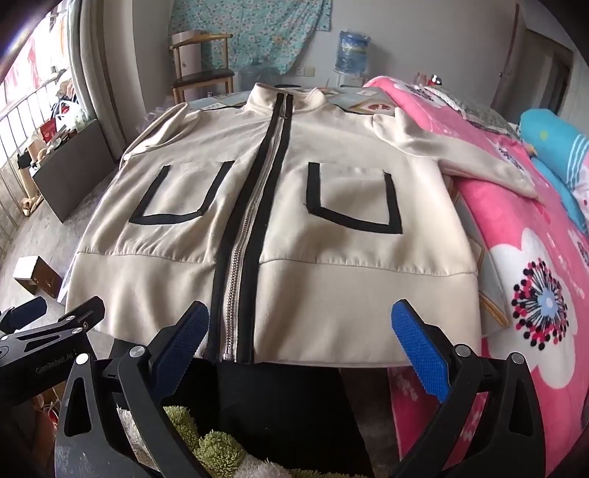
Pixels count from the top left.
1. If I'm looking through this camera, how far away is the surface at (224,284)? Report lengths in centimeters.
17.5 centimeters
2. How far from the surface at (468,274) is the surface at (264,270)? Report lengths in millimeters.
201 millimeters
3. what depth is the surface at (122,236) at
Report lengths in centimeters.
20.1 centimeters
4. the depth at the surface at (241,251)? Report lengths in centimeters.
19.4 centimeters
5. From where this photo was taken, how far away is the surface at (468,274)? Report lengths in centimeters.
18.2 centimeters
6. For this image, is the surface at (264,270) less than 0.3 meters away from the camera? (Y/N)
Y
